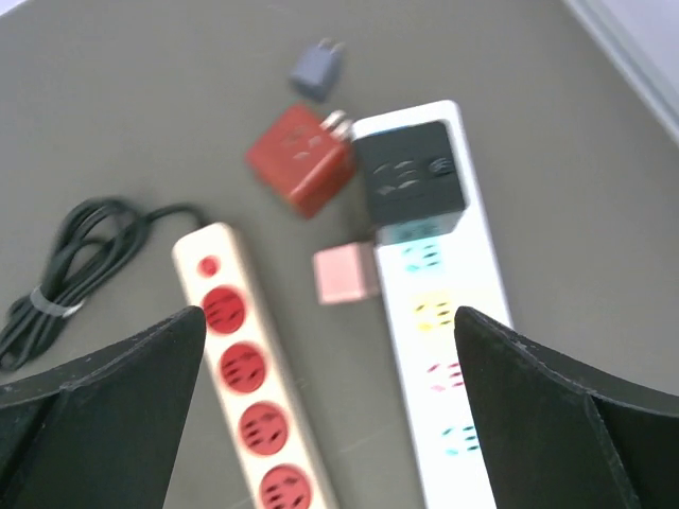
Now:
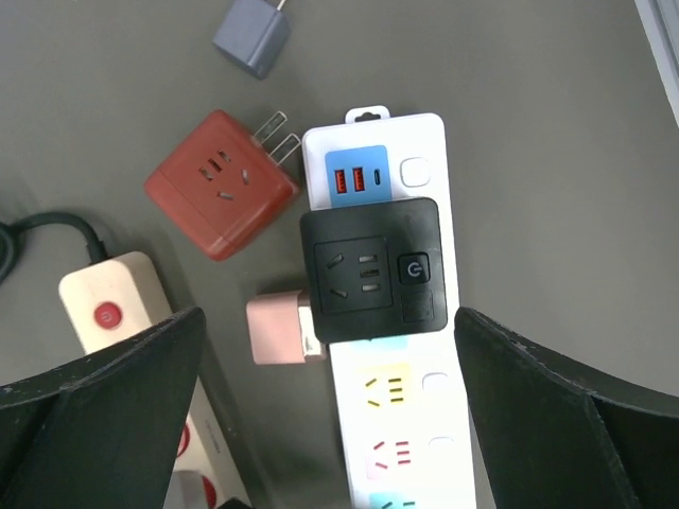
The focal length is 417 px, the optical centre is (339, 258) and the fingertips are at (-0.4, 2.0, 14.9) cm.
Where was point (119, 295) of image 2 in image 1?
[219, 249]
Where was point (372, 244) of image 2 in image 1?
[408, 152]
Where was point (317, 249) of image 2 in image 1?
[368, 161]
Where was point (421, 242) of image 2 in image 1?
[443, 148]
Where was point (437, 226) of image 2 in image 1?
[452, 136]
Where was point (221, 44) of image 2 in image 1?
[296, 73]
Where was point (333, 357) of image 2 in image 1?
[384, 273]
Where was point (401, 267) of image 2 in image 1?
[430, 165]
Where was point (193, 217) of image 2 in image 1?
[279, 171]
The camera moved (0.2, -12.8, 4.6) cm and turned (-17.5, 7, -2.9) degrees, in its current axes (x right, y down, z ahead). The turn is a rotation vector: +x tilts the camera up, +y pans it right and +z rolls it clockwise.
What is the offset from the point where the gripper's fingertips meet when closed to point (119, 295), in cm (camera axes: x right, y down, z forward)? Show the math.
In image 1: (219, 249)
Lens distortion: small
With the camera's turn undone = (219, 249) rotated by (17.5, -7, 2.9) degrees = (156, 105)
Shift in y = 105 - 295 = -190 px
Pixels from centre = 105 - 258 = -153 px
Depth = (focal length * move down - pixels from centre * move ahead) / shift = (417 * (-12.8) - (-153) * 4.6) / (-190) = (-5337.6 - (-703.8)) / (-190) = -4633.8 / (-190) = 24.4 cm
Right of the camera = (x - centre x) * depth / focal length = (119 - 339) * 24.4 / 417 = -12.9 cm
Down from the camera = (y - centre y) * depth / focal length = (295 - 258) * 24.4 / 417 = 2.2 cm
Offset = (right, down, depth) - fingertips = (-12.9, 2.2, 24.4) - (-0.4, 2.0, 14.9) = (-12.5, 0.2, 9.5) cm
Would closing now pinch that exact spot? no
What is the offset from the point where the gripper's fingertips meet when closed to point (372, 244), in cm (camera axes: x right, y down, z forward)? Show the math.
In image 1: (408, 152)
Lens distortion: small
With the camera's turn undone = (408, 152) rotated by (17.5, -7, 2.9) degrees = (371, 6)
Shift in y = 6 - 244 = -238 px
Pixels from centre = 6 - 258 = -252 px
Depth = (focal length * move down - pixels from centre * move ahead) / shift = (417 * (-12.8) - (-252) * 4.6) / (-238) = (-5337.6 - (-1159.2)) / (-238) = -4178.4 / (-238) = 17.6 cm
Right of the camera = (x - centre x) * depth / focal length = (372 - 339) * 17.6 / 417 = 1.4 cm
Down from the camera = (y - centre y) * depth / focal length = (244 - 258) * 17.6 / 417 = -0.6 cm
Offset = (right, down, depth) - fingertips = (1.4, -0.6, 17.6) - (-0.4, 2.0, 14.9) = (1.8, -2.6, 2.7) cm
Would closing now pinch that exact spot? no
